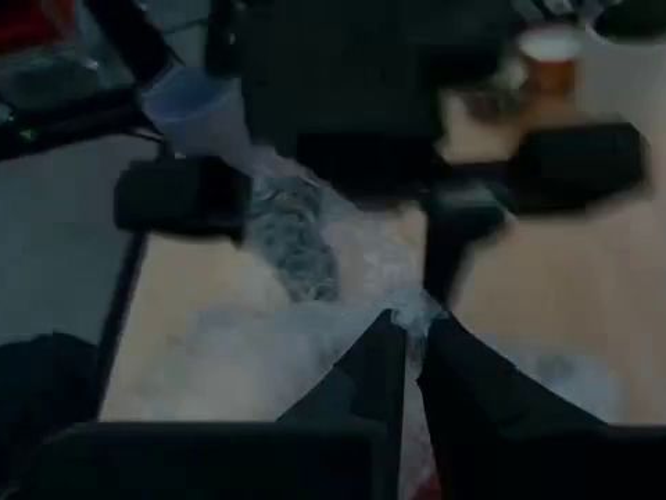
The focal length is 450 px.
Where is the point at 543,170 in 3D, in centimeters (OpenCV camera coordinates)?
(6.9, -2.6, 14.2)

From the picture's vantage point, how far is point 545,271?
304mm

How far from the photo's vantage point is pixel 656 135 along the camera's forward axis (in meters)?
0.345

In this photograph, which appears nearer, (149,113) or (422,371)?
(422,371)

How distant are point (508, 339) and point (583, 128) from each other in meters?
0.175

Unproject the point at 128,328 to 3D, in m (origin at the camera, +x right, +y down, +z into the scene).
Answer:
(-0.165, 0.064, 0.376)

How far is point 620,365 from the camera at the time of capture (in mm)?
254

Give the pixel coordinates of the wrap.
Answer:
[404,309]

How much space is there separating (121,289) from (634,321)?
1.304ft

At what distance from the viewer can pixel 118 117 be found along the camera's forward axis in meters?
0.575

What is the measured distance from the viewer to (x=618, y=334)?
0.265m

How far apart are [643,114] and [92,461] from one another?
44.5cm

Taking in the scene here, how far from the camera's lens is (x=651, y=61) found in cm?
32.2

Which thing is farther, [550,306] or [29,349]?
[29,349]

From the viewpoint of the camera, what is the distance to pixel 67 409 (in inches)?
13.34

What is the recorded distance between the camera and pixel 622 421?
9.32 inches

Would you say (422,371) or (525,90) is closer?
(422,371)

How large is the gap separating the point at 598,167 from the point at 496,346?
0.172 meters
